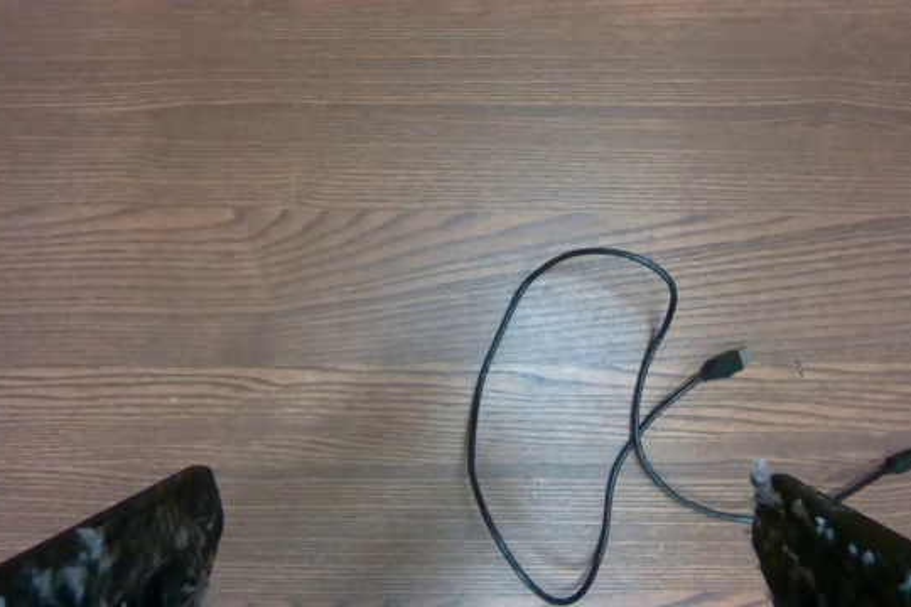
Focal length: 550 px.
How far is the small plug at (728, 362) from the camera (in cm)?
43.0
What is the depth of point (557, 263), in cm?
42.7
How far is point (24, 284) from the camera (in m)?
0.405
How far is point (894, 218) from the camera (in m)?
0.448
